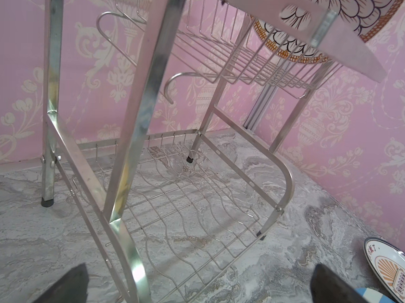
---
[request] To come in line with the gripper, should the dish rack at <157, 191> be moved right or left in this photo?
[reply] right
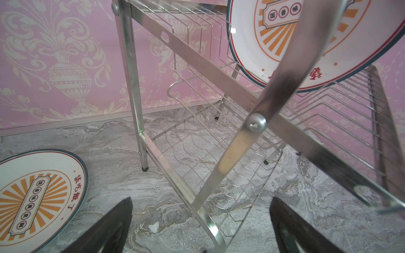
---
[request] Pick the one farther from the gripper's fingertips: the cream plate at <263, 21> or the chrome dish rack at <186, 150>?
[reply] chrome dish rack
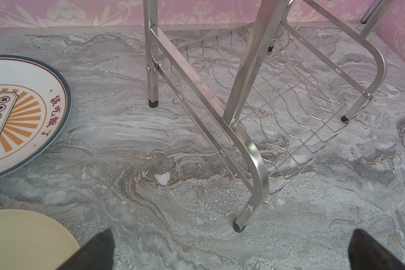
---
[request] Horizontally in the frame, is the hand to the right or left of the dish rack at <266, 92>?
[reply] left
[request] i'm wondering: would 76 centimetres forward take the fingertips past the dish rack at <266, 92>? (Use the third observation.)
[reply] yes
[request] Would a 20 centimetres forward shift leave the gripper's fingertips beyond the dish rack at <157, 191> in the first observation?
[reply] no
